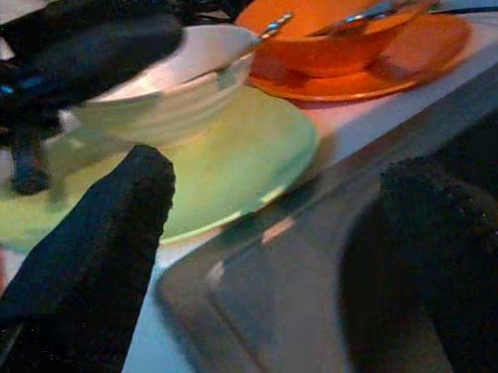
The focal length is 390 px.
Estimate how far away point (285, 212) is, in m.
0.222
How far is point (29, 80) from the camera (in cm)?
13.9
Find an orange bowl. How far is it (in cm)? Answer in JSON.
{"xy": [311, 56], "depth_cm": 32.3}
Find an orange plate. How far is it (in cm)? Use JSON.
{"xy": [415, 58], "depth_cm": 34.8}
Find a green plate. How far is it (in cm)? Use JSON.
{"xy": [260, 145], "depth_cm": 26.5}
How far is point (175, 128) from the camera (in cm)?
25.6
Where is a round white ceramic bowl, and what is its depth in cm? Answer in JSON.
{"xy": [157, 111], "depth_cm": 23.4}
